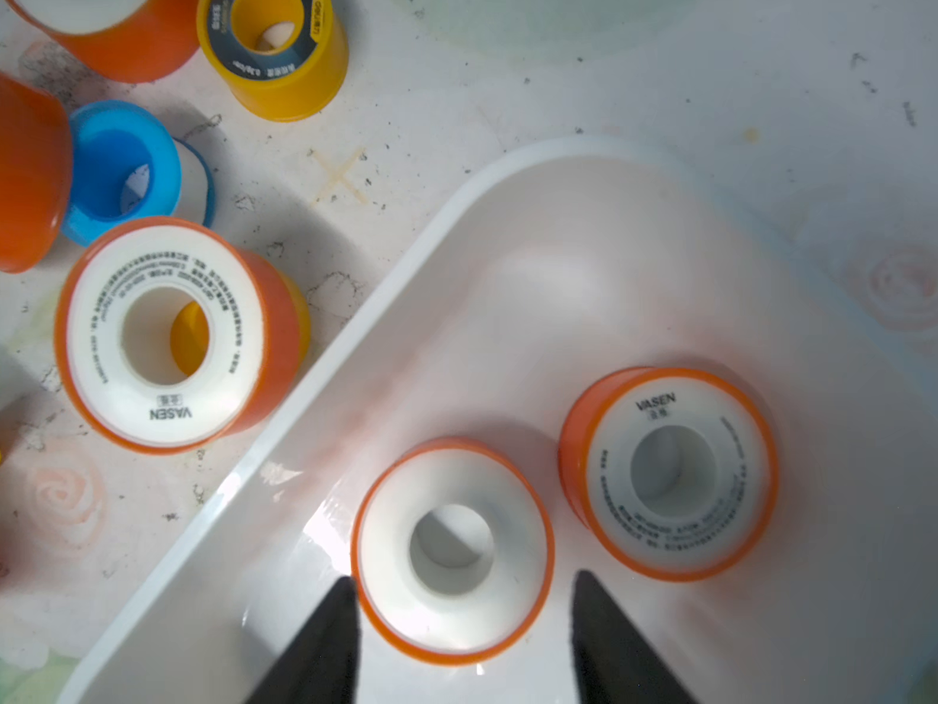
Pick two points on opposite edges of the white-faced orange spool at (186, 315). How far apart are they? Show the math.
Actual span: about 7.2 cm
Edges: (122, 445), (224, 241)
Apparent span = sqrt((224 - 122)^2 + (445 - 241)^2) = 228 px
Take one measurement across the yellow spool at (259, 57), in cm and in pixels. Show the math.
Actual span: about 5.5 cm
Edges: (207, 57), (347, 57)
Apparent span = 347 - 207 = 140 px
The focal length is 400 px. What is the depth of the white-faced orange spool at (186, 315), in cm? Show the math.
Distance = focal length * actual span / apparent span = 400 * 7.2 / 228 = 12.6 cm
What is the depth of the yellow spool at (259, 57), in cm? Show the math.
Distance = focal length * actual span / apparent span = 400 * 5.5 / 140 = 15.7 cm
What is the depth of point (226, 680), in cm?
16.0
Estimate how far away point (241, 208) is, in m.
0.177
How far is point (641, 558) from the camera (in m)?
0.140
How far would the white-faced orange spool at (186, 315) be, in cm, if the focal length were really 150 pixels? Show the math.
Distance = focal length * actual span / apparent span = 150 * 7.2 / 228 = 4.7 cm
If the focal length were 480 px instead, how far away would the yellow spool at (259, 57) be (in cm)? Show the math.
Distance = focal length * actual span / apparent span = 480 * 5.5 / 140 = 18.9 cm
